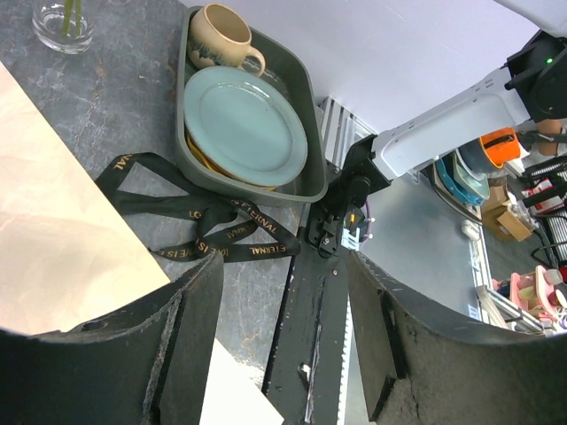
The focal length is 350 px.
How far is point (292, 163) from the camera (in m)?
0.572
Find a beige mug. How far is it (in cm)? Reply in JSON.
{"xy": [219, 34], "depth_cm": 53.2}
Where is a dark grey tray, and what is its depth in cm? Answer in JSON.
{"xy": [286, 74], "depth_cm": 70.4}
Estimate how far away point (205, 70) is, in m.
0.538
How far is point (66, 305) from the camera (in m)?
0.344
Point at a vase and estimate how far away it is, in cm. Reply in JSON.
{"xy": [62, 22], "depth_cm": 45.0}
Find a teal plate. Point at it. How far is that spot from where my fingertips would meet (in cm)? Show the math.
Where the fingertips would meet: at (284, 257), depth ≈ 14.9 cm
Teal plate: at (241, 123), depth ≈ 55.7 cm
Forward = object depth − fingertip depth = 55.7 − 14.9 = 40.8 cm
Right of the fingertips ≈ -7.4 cm
Down from the fingertips ≈ -16.4 cm
Total distance = √(forward² + right² + down²) = √(40.8² + (-7.4)² + (-16.4)²) = 44.6 cm
